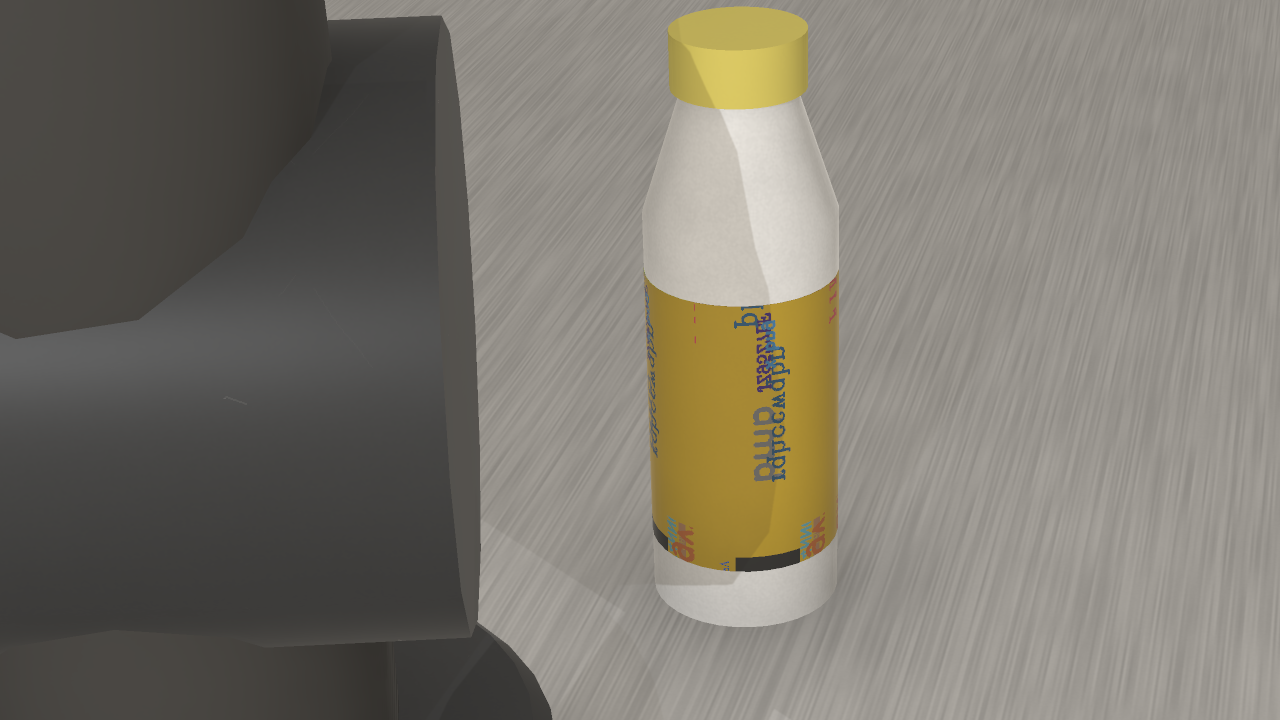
Q: Who's closer to the camera, the surface at (697, 531) or the surface at (95, 570)?
A: surface at (95, 570)
Q: Who's closer to the camera, the surface at (442, 715) or the surface at (103, 623)?
A: surface at (103, 623)
Q: Who's closer to the camera, the surface at (535, 169) or the bottle at (742, 328)?
A: bottle at (742, 328)
Q: Who's closer to the camera, the surface at (964, 314) or the surface at (1114, 510)?
A: surface at (1114, 510)
Q: how far apart the bottle at (742, 328) and the surface at (95, 570)
(Unit: millimeters) A rough figure will do. Just the number.
A: 179
